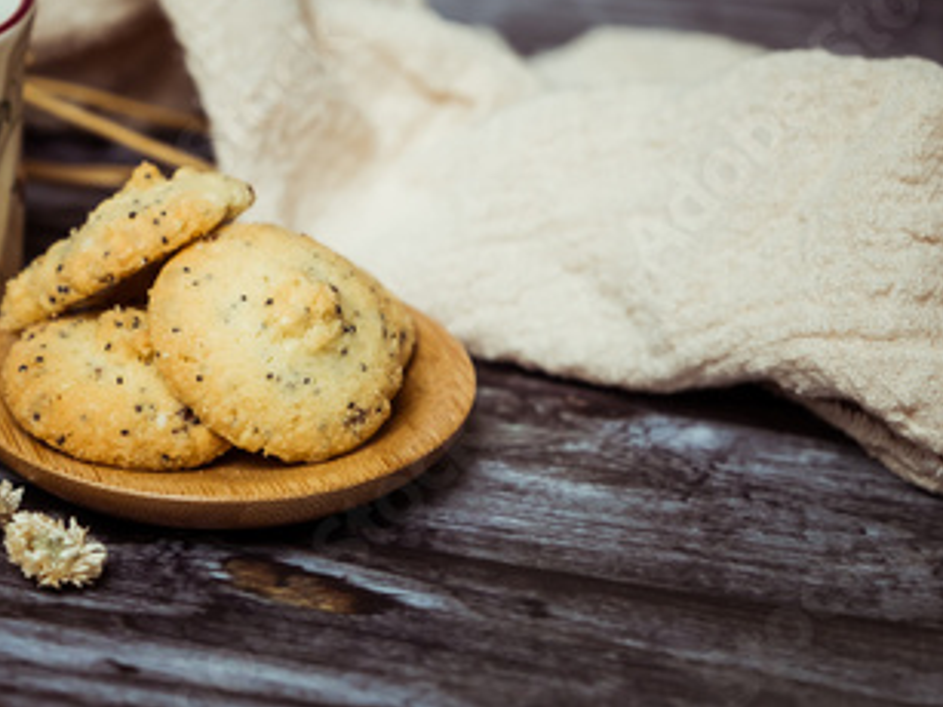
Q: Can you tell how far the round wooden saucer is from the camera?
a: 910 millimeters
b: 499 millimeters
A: b: 499 millimeters
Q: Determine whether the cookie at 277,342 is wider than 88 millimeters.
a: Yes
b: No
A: b: No
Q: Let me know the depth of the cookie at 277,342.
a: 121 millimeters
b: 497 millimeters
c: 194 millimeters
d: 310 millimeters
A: b: 497 millimeters
